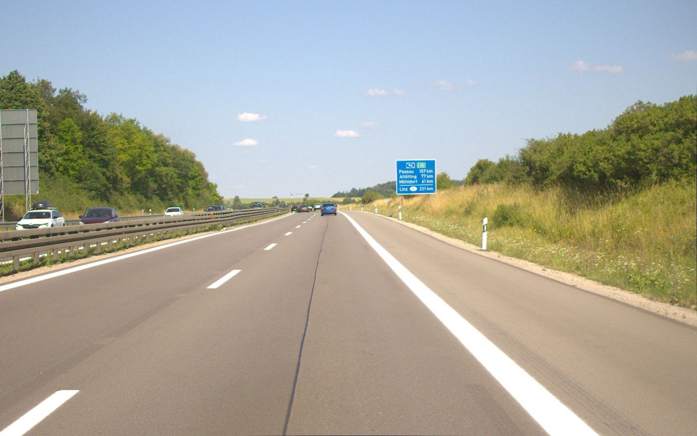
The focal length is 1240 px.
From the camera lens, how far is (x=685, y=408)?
30.4 feet

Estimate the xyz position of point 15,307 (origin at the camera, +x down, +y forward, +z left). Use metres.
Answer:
(1.32, 17.70, 4.71)

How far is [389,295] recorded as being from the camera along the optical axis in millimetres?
19756

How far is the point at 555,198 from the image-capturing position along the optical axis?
2200 inches

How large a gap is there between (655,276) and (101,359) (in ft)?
47.8

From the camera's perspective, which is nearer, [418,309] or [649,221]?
[418,309]

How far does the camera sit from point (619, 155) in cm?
4159

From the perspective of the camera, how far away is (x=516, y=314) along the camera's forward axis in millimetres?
16794

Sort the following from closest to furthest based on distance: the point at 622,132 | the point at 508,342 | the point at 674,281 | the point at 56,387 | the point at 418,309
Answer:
the point at 56,387 < the point at 508,342 < the point at 418,309 < the point at 674,281 < the point at 622,132

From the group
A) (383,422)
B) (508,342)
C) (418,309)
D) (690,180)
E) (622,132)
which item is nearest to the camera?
(383,422)

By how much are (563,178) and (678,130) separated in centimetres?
1435

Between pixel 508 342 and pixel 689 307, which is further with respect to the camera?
pixel 689 307

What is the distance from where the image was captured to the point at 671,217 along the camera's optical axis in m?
32.0

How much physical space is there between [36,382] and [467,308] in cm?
856

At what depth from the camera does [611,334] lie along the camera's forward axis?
1432cm

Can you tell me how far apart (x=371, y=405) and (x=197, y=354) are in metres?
3.40

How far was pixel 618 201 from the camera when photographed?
41.2 metres

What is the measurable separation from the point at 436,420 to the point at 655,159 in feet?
102

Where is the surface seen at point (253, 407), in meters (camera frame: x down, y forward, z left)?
(1.41, 9.14, 0.68)

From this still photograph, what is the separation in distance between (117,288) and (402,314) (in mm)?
6612

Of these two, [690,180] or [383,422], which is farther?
[690,180]

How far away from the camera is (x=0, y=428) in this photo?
835 centimetres

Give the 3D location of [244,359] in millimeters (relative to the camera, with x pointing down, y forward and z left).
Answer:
(1402, 12066, 990)
